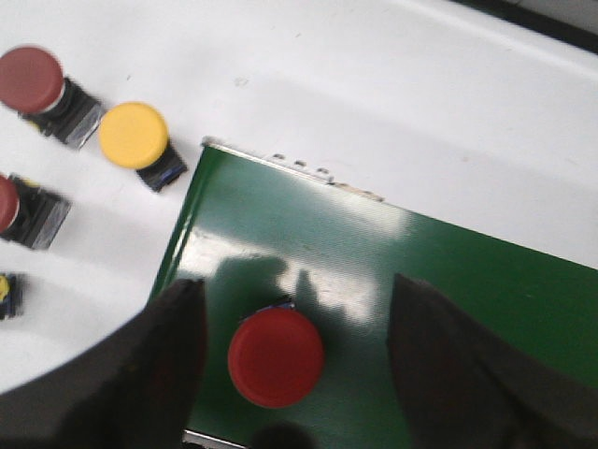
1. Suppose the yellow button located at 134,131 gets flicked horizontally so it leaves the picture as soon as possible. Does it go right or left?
left
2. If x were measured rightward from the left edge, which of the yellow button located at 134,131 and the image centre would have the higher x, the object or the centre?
the centre
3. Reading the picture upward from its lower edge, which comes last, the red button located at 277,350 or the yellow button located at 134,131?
the yellow button
